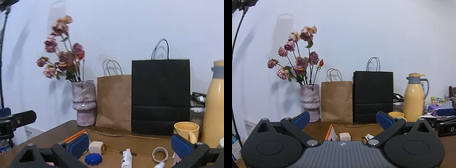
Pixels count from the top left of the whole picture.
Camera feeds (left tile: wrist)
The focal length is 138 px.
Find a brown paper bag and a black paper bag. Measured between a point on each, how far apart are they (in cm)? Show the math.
Brown paper bag: pixel (114, 102), depth ≈ 67.3 cm
Black paper bag: pixel (161, 97), depth ≈ 56.1 cm
Difference across the image ≈ 20.7 cm
Depth difference = 67.3 - 56.1 = 11.2 cm
Distance = √(difference across the image² + depth difference²) = √(20.7² + 11.2²) = 23.5 cm
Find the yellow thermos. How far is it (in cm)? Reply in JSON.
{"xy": [222, 104], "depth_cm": 37.5}
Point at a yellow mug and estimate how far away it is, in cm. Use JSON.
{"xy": [186, 132], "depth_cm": 42.0}
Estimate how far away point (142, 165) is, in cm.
37.1
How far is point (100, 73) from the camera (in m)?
0.740
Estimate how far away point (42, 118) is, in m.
0.968
